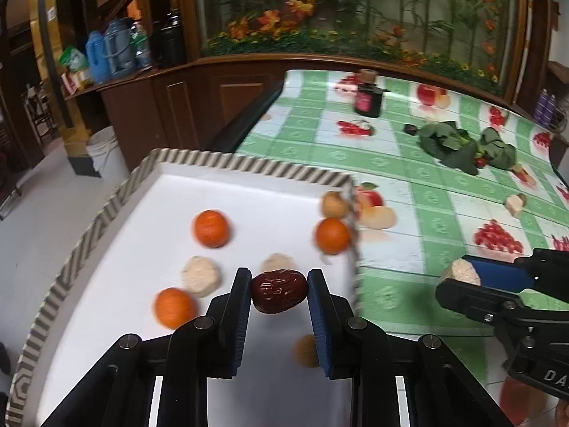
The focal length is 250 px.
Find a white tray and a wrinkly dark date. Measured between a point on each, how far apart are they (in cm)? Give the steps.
White tray: at (275, 398), depth ≈ 13.1 cm
Wrinkly dark date: at (280, 290), depth ≈ 11.1 cm
Difference across the image ≈ 8.4 cm
Depth difference = 13.1 - 11.1 = 2.0 cm
Straight-line distance = √(difference across the image² + depth difference²) = √(8.4² + 2.0²) = 8.6 cm
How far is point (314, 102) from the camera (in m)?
0.490
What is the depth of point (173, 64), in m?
1.053
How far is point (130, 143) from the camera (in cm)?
132.8
